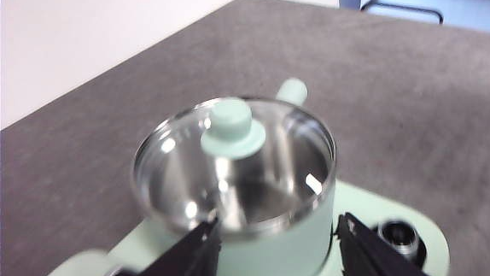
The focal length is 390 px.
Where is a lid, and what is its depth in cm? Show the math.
Pixel: (243, 152)
Opposite edges: (136, 193), (333, 142)
Apparent size = √((333 - 136)² + (193 - 142)²) = 203 px
Physical size ≈ 15.1 cm
Depth = focal length × physical size / apparent size = 390 × 15.1 / 203 = 29.0 cm
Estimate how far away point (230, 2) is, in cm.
99.7
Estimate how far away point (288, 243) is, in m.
0.260
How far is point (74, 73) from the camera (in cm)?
67.9
